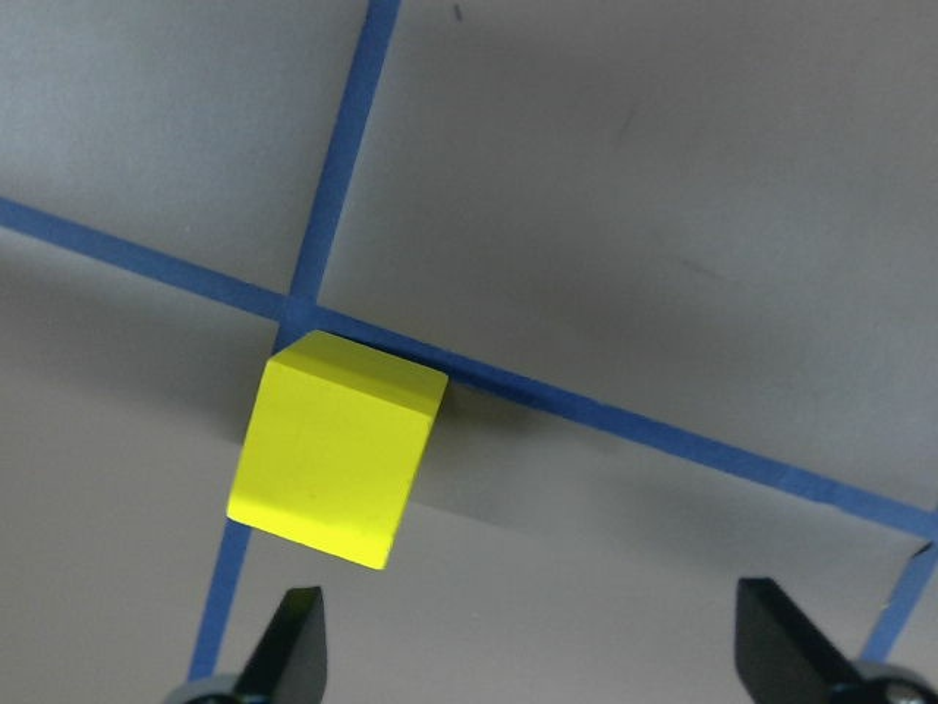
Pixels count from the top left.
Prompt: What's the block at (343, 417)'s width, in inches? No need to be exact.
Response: Something like 2 in.

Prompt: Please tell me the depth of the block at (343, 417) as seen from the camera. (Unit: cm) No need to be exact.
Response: That's 19 cm.

